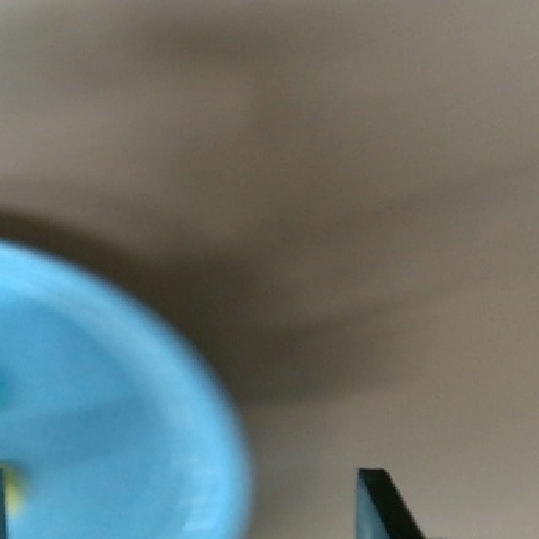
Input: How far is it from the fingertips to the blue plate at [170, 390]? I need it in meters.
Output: 0.040 meters.
